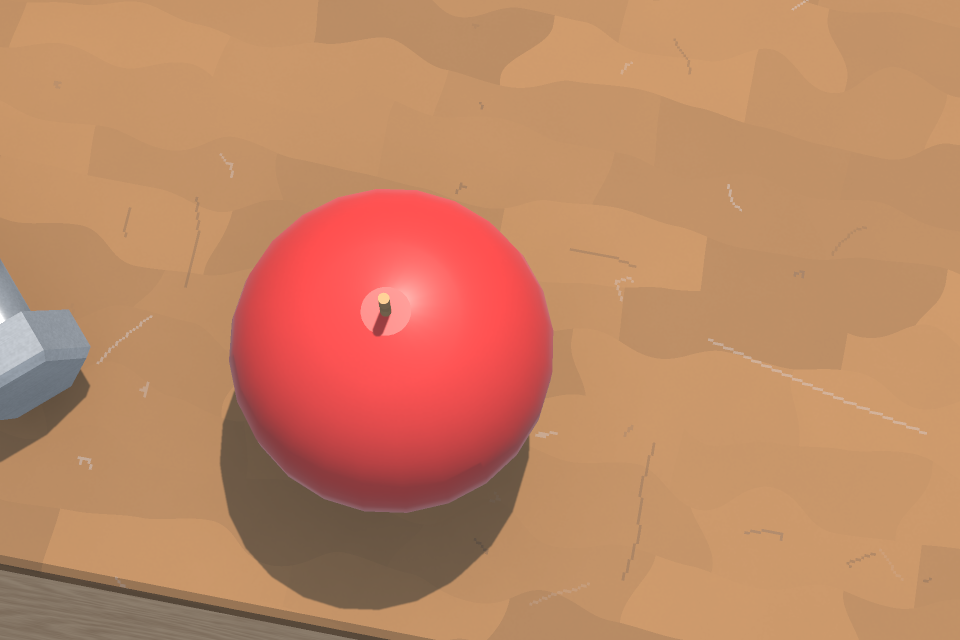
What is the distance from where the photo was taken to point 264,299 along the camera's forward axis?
37.2cm

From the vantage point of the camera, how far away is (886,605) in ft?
1.365

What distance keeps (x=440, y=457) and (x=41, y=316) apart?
0.111 meters

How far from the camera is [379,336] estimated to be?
1.181 ft

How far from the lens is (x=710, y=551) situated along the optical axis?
0.419 metres

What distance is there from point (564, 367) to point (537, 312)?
5.3 centimetres

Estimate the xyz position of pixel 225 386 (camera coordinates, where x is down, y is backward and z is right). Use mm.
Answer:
(17, -429, -66)

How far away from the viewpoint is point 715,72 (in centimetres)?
45.3

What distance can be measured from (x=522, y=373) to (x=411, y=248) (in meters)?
0.038

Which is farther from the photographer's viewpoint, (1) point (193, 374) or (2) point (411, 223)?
(1) point (193, 374)

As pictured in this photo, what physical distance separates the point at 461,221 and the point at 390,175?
7.0 centimetres

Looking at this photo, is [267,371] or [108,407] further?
[108,407]

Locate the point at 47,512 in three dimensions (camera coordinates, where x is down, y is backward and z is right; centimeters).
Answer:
(4.9, -42.0, -11.0)

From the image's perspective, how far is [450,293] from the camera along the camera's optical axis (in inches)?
14.35

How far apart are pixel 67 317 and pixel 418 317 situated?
105mm

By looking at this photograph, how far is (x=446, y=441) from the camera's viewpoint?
0.366 m

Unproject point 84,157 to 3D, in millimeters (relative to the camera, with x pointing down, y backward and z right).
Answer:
(-44, -445, -106)

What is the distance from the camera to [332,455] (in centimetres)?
36.7

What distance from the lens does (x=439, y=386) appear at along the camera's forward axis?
36.1 centimetres

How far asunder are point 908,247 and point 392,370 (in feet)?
0.521
